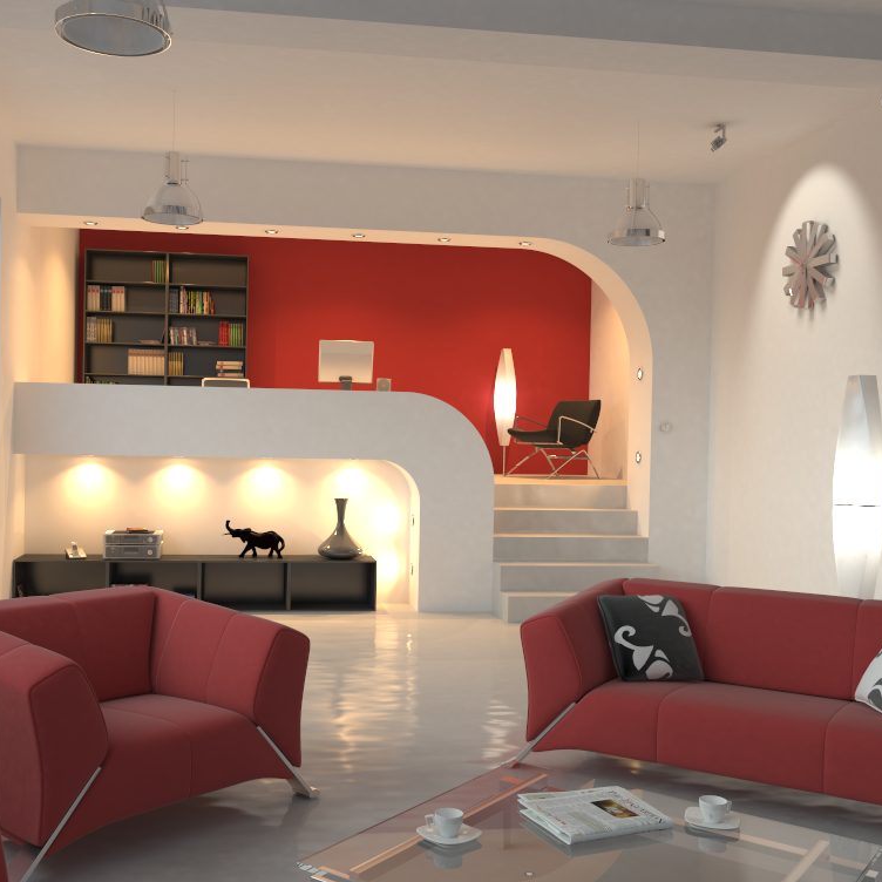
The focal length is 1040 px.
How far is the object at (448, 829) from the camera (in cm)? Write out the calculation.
Endpoints: (416, 831), (481, 831)
Actual size: about 17.5 cm
Size in the image = 481 - 416 = 65 px
Depth = focal length * actual size / size in the image = 1040 * 17.5 / 65 = 280.0 cm
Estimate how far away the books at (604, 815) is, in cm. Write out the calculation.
Endpoints: (517, 796), (672, 826)
Actual size: about 45.5 cm
Size in the image = sqrt((672 - 517)^2 + (826 - 796)^2) = 158 px
Depth = focal length * actual size / size in the image = 1040 * 45.5 / 158 = 299.5 cm
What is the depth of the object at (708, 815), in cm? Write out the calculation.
Endpoints: (684, 814), (739, 818)
Actual size: about 15.9 cm
Size in the image = sqrt((739 - 684)^2 + (818 - 814)^2) = 55 px
Depth = focal length * actual size / size in the image = 1040 * 15.9 / 55 = 300.7 cm
